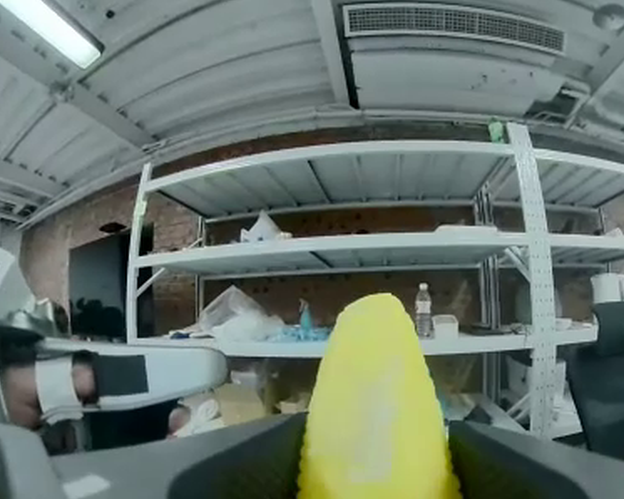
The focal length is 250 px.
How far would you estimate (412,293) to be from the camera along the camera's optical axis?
140.9cm

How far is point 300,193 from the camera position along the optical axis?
1544 mm

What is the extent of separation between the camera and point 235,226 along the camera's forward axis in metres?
1.84

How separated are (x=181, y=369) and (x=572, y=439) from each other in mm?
1468

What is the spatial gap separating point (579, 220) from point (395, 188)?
4.384 ft

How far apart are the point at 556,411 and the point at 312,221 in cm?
172.4

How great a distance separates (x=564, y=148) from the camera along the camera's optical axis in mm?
1307

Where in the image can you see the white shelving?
[512, 250]

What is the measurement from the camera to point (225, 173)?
1260mm

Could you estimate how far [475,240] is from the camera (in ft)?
2.64

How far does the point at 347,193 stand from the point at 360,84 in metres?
0.71

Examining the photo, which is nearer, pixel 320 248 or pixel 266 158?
pixel 320 248

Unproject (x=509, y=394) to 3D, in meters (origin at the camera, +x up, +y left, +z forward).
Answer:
(-0.798, -1.081, 0.969)

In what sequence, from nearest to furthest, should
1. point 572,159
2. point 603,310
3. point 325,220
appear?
point 603,310 → point 572,159 → point 325,220

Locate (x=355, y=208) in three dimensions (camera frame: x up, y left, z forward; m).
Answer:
(0.268, -0.271, 1.620)

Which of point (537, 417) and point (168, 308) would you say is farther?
point (168, 308)

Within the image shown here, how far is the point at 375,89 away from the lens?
1.49 metres

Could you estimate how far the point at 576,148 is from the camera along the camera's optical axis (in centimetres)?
127.4
